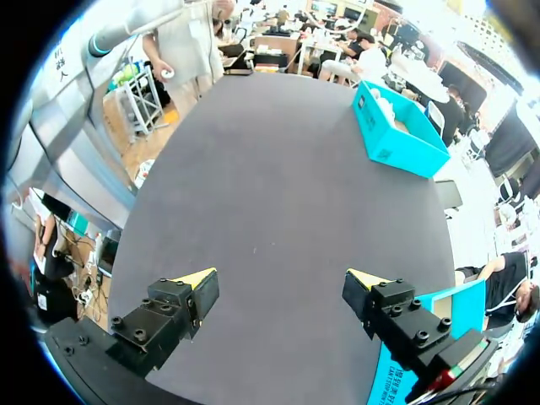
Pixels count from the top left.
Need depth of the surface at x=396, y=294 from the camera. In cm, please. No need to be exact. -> 6 centimeters
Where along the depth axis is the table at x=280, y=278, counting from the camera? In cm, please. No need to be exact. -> 32 centimeters
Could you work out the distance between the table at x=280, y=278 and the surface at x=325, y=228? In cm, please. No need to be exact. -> 14 centimeters
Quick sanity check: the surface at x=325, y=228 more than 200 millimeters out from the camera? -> Yes
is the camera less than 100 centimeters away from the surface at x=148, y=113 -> No
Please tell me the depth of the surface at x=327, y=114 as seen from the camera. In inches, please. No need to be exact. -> 23 inches
